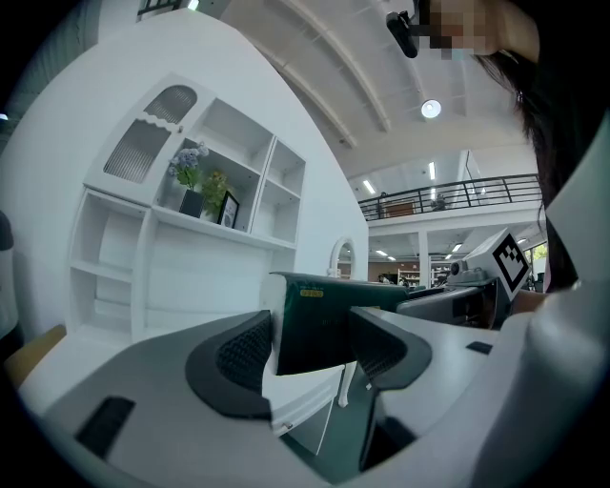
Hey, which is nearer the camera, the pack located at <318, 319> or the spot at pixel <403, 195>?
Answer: the pack located at <318, 319>
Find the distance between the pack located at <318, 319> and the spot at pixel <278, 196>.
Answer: ~876 mm
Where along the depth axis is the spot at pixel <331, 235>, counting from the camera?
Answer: ~1579 mm
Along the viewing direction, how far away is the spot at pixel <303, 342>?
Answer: ~84 mm
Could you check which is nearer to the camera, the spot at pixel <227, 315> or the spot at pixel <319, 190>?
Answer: the spot at pixel <227, 315>
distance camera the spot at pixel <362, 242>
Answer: ~2304 mm
